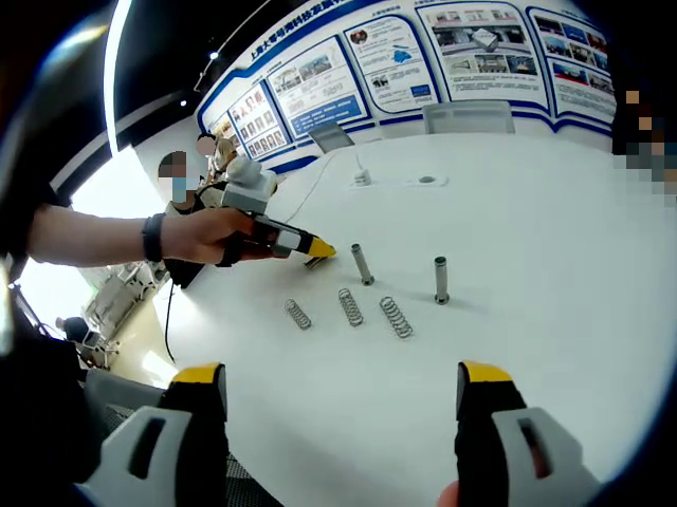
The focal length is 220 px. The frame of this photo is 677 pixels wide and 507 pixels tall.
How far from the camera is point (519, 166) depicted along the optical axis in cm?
39.6

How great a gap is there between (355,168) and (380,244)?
1.570 feet

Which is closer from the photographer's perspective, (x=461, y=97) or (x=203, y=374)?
(x=203, y=374)

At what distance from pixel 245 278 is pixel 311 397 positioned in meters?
0.291

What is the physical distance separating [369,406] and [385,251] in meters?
0.216

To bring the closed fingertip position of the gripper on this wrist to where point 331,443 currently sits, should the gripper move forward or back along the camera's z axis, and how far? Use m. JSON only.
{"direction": "forward", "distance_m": 0.021}

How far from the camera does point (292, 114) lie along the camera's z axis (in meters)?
2.367

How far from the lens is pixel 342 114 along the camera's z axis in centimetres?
208.7

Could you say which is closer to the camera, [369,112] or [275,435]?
[275,435]

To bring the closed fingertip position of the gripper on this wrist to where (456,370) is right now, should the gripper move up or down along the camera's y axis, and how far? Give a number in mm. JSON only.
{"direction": "down", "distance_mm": 34}

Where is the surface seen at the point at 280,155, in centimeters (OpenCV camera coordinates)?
(-93.2, -159.6, 298.9)

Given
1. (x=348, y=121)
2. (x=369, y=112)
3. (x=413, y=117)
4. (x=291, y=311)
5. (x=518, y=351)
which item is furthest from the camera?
(x=348, y=121)

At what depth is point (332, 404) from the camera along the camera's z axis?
0.585 ft

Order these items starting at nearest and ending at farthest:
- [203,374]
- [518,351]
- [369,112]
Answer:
1. [203,374]
2. [518,351]
3. [369,112]

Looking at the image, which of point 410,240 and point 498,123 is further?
point 498,123

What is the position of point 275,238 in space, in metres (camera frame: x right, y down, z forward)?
(-0.087, -0.031, 0.279)

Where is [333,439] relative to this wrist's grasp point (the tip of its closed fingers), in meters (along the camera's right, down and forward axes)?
(-0.012, 0.094, 0.023)

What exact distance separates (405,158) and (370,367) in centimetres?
64.9

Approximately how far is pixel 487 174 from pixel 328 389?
522 mm

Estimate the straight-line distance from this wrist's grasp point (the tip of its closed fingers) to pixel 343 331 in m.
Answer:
0.118

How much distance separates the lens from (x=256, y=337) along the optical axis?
0.278 metres

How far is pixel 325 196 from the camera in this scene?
23.22 inches

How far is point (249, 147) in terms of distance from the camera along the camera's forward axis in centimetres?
316.7

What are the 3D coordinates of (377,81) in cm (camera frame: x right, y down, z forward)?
(33.1, -175.1, 162.4)

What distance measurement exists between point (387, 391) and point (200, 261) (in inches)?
10.06

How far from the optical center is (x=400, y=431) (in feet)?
0.456

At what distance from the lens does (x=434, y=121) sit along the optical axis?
0.824 m
